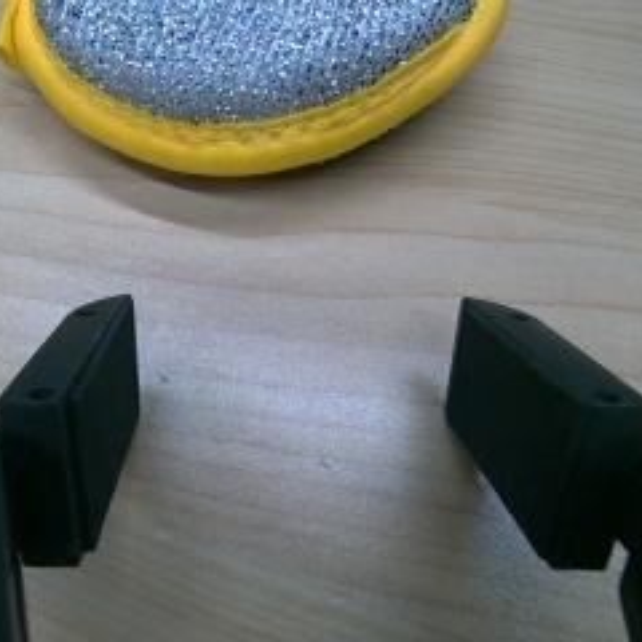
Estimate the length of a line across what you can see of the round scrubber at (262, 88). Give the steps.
Physical size ≈ 8.9 cm
Endpoints: (38, 88), (448, 88)
Apparent size = 448 - 38 = 410 px
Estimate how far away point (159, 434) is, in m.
0.107
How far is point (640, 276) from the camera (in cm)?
12.4
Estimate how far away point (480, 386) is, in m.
0.087
